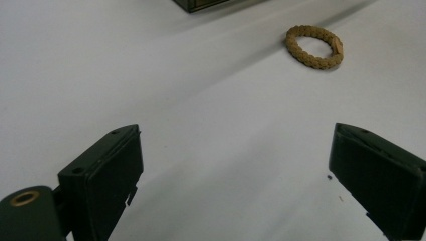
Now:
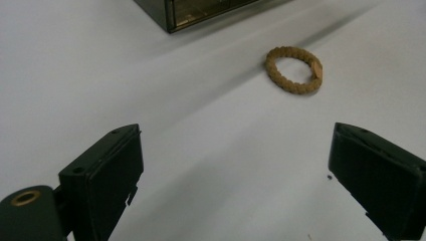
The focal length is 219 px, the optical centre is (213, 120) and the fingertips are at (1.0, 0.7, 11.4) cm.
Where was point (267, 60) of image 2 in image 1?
[287, 37]
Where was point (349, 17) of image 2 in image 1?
[364, 3]
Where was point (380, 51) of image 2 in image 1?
[398, 33]
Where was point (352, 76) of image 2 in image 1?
[372, 54]
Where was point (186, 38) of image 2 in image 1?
[206, 17]
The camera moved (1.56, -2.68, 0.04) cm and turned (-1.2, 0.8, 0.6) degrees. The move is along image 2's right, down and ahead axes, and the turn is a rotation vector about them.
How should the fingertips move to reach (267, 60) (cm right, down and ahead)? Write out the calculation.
Match in image 1: (287, 37)
Lens distortion: small
Without the rotation = (287, 37) rotated by (1.2, -0.8, -0.6) degrees = (283, 31)
Parallax in y = 31 - 60 = -29 px
Pixels from centre = 31 - 120 = -89 px
Depth = (focal length * move down - pixels from centre * move ahead) / parallax = (219 * (-2.68) - (-89) * 0.04) / (-29) = (-586.92 - (-3.56)) / (-29) = -583.36 / (-29) = 20.1 cm
Right of the camera = (x - centre x) * depth / focal length = (267 - 213) * 20.1 / 219 = 5.0 cm
Down from the camera = (y - centre y) * depth / focal length = (60 - 120) * 20.1 / 219 = -5.5 cm
Offset = (right, down, depth) - fingertips = (5.0, -5.5, 20.1) - (1.0, 0.7, 11.4) = (4.0, -6.2, 8.7) cm
Would closing now pinch that exact spot? no
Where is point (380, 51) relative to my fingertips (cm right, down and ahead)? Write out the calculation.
Match in image 1: (398, 33)
Lens distortion: small
Without the rotation = (398, 33) rotated by (1.2, -0.8, -0.6) degrees = (393, 27)
Parallax in y = 27 - 51 = -24 px
Pixels from centre = 27 - 120 = -93 px
Depth = (focal length * move down - pixels from centre * move ahead) / parallax = (219 * (-2.68) - (-93) * 0.04) / (-24) = (-586.92 - (-3.72)) / (-24) = -583.2 / (-24) = 24.3 cm
Right of the camera ~ 18.8 cm
Down from the camera ~ -7.8 cm
Offset = (right, down, depth) - fingertips = (18.8, -7.8, 24.3) - (1.0, 0.7, 11.4) = (17.8, -8.5, 12.9) cm
Would closing now pinch that exact spot? no
